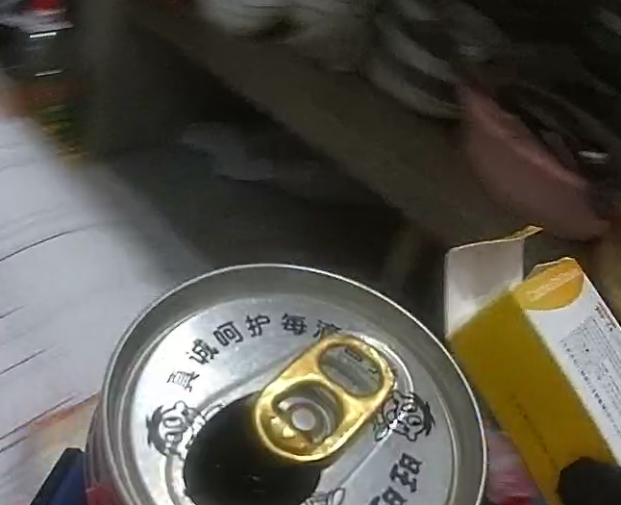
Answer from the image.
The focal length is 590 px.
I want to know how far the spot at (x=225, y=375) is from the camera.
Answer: Its depth is about 3.7in.
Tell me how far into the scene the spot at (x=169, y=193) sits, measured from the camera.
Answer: The spot at (x=169, y=193) sits about 43.5in away.
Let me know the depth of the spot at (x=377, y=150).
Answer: It's 27.9in away.
